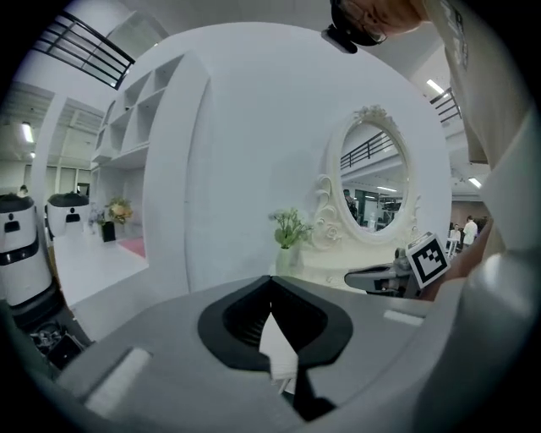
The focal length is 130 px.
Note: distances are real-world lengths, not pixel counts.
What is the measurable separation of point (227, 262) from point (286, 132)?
2.448 ft

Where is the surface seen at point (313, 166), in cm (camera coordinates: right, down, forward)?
(20.3, -23.3, 56.7)

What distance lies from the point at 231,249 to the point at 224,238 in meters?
0.064

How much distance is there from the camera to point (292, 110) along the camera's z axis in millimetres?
552

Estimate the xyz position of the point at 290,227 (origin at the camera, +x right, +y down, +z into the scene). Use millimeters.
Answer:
(73, 47, 460)

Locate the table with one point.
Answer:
(373, 263)

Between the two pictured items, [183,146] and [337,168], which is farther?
[183,146]

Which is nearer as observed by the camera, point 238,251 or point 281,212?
point 281,212

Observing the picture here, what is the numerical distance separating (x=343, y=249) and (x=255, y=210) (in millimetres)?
457

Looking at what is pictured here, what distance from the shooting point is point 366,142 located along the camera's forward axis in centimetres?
51.9

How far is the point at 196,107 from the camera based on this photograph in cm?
57.1

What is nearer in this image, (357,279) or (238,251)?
(357,279)

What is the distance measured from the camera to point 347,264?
0.416 metres

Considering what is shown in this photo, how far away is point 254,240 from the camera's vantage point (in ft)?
2.050

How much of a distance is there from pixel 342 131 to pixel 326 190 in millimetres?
300

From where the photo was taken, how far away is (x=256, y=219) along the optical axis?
2.019 feet

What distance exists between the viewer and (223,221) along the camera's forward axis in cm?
63.4

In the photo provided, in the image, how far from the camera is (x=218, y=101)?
0.586m
